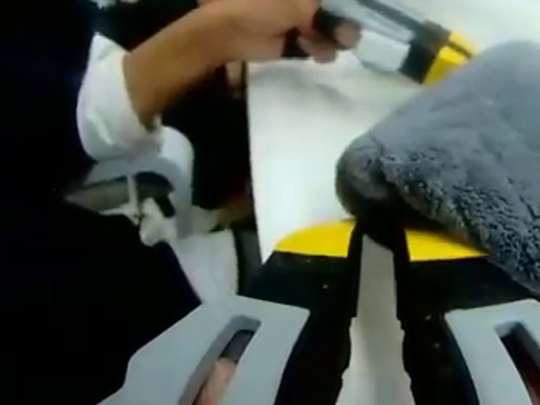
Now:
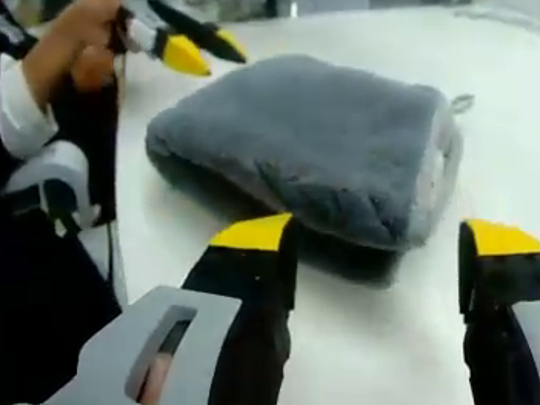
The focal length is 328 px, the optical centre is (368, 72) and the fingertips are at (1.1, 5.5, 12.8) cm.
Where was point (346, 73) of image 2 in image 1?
out of view
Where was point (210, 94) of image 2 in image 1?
[440, 101]
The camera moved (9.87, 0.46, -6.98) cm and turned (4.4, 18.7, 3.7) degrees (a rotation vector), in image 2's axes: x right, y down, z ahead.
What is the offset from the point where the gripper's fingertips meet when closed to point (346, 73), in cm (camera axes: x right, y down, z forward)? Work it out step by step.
Same point in image 1: out of view, so can't triangulate
Depth by eye ≈ 25.6 cm
Right of the camera = (x − centre x) × depth ÷ focal length = (346 − 368) × 25.6 ÷ 328 = -1.7 cm
Down from the camera = (y − centre y) × depth ÷ focal length = (73 − 72) × 25.6 ÷ 328 = 0.1 cm
Offset = (right, down, depth) − fingertips = (-1.7, 0.1, 25.6) − (1.1, 5.5, 12.8) = (-2.8, -5.4, 12.8) cm
If I closed now, would that point be between the fingertips? no
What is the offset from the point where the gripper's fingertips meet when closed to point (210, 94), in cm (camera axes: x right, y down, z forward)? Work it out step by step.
Same point in image 1: (440, 101)
Lens distortion: too large to triangulate
Depth by eye ≈ 20.0 cm
Right of the camera ≈ -10.5 cm
Down from the camera ≈ 1.5 cm
Offset = (right, down, depth) − fingertips = (-10.5, 1.5, 20.0) − (1.1, 5.5, 12.8) = (-11.6, -4.0, 7.2) cm
If I closed now, would that point be between the fingertips? no
